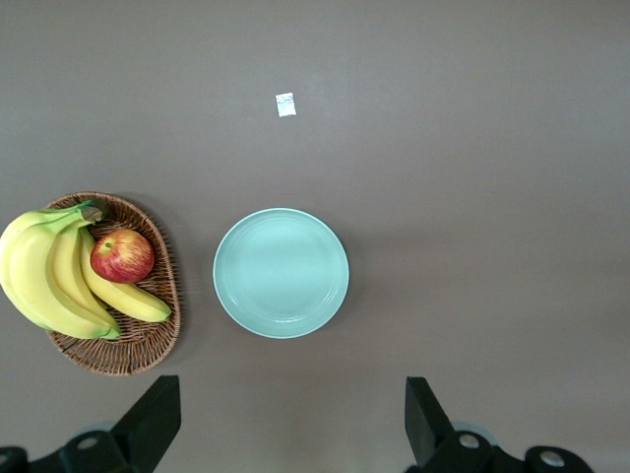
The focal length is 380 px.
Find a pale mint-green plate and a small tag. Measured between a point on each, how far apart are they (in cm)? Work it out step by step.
Pale mint-green plate: pixel (282, 272), depth: about 57.8 cm
Small tag: pixel (285, 103), depth: about 53.0 cm
Difference across the image: about 23.8 cm
Depth difference = 57.8 - 53.0 = 4.8 cm
Distance = sqrt(difference across the image^2 + depth difference^2) = sqrt(23.8^2 + 4.8^2) = 24.3 cm
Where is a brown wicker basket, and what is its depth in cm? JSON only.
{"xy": [128, 355], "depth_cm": 58.6}
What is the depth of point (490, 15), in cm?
50.8
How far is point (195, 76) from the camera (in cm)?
52.2
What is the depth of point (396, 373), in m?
0.617
